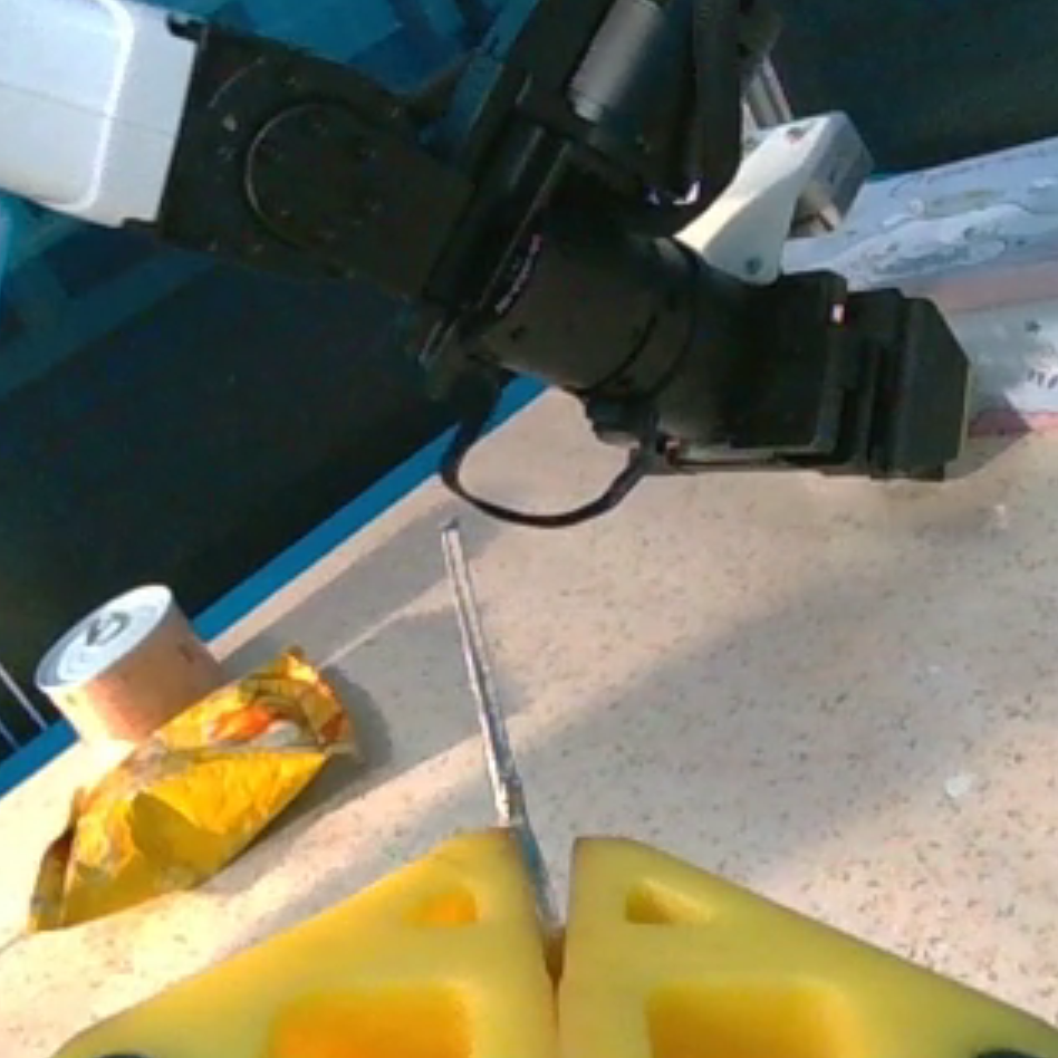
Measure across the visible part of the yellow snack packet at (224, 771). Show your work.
Actual size ≈ 14.6 cm
Edges: (31, 922), (329, 690)
Size in pixels = √((329 - 31)² + (922 - 690)²) = 378 px
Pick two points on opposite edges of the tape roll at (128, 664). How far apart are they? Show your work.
Actual size ≈ 6.8 cm
Edges: (65, 711), (189, 625)
Size in pixels = √((189 - 65)² + (711 - 625)²) = 151 px
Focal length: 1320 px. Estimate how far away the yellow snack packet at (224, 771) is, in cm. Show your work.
Distance from the camera = focal length · actual size / size in pixels = 1320 · 14.6 / 378 = 51.0 cm
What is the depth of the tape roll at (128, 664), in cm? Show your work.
Distance from the camera = focal length · actual size / size in pixels = 1320 · 6.8 / 151 = 59.4 cm
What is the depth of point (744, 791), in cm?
43.0
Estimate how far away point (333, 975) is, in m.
0.072
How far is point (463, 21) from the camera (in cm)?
86.9
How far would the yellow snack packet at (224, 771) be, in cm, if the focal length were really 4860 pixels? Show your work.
Distance from the camera = focal length · actual size / size in pixels = 4860 · 14.6 / 378 = 187.7 cm
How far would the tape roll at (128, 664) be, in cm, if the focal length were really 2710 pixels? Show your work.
Distance from the camera = focal length · actual size / size in pixels = 2710 · 6.8 / 151 = 122.0 cm
